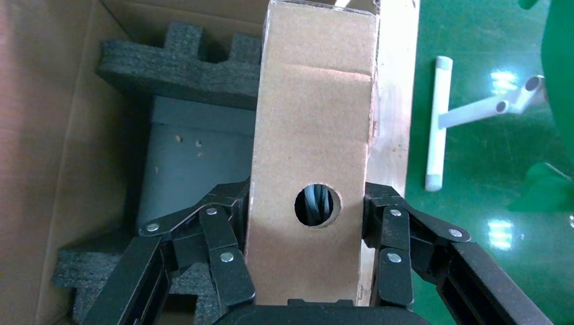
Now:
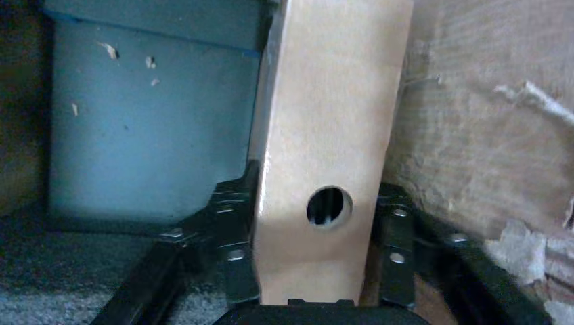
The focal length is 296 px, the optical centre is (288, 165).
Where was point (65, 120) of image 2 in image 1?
[151, 175]
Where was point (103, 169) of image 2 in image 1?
[168, 202]
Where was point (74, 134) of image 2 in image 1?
[155, 182]
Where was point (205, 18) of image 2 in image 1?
[228, 120]
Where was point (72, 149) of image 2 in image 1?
[153, 191]
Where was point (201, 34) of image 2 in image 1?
[225, 128]
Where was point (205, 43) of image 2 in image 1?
[227, 133]
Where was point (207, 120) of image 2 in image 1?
[227, 174]
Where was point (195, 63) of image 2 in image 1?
[221, 143]
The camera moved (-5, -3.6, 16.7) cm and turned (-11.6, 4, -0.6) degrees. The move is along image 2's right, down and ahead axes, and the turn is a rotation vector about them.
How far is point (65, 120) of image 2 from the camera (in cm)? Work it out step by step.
In image 1: (151, 175)
Lens distortion: small
Corrected for the turn = (151, 175) rotated by (11.6, -4, 0.6) degrees = (123, 112)
Disparity in x = 123 - 65 = 58 px
Pixels from centre = 123 - 288 = -165 px
Depth = (focal length × move right - pixels from centre × move ahead) / disparity = (296 × (-5) - (-165) × 16.7) / 58 = (-1480 - (-2755.5)) / 58 = 1275.5 / 58 = 22.0 cm
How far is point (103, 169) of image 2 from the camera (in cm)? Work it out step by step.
In image 1: (168, 202)
Lens distortion: small
Corrected for the turn = (168, 202) rotated by (11.6, -4, 0.6) degrees = (144, 141)
Disparity in x = 144 - 103 = 41 px
Pixels from centre = 144 - 288 = -144 px
Depth = (focal length × move right - pixels from centre × move ahead) / disparity = (296 × (-5) - (-144) × 16.7) / 41 = (-1480 - (-2404.8)) / 41 = 924.8 / 41 = 22.6 cm
